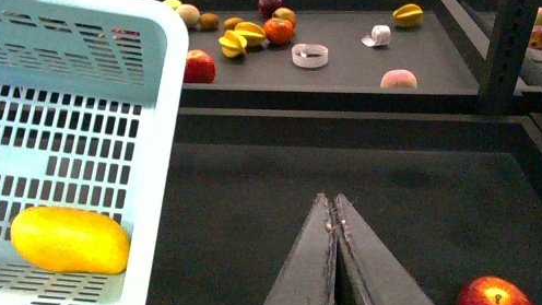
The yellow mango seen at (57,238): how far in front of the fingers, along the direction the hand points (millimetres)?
238

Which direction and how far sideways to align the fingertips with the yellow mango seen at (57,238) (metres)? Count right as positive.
-0.241

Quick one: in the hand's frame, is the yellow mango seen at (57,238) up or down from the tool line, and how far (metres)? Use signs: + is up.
-0.268

